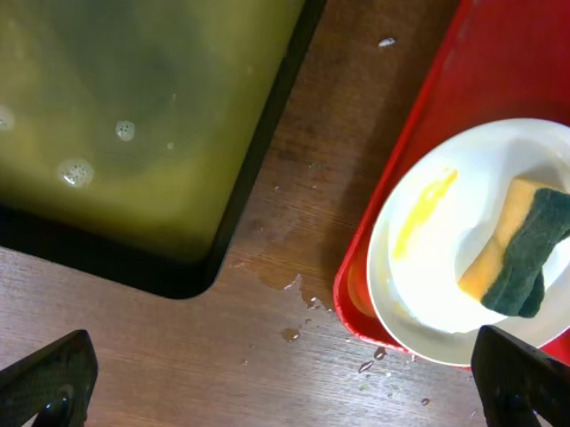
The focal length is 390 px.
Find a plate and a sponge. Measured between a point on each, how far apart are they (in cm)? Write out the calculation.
Plate: at (532, 148), depth ~ 26.5 cm
Sponge: at (543, 215), depth ~ 25.1 cm
Gap across the image ~ 4.6 cm
Depth gap = 26.5 - 25.1 = 1.4 cm
Total distance = sqrt(gap across the image**2 + depth gap**2) = sqrt(4.6**2 + 1.4**2) = 4.8 cm
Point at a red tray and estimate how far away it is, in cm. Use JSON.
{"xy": [532, 53], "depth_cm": 24.8}
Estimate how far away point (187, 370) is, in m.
0.301
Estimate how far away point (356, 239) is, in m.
0.273
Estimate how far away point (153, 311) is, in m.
0.283
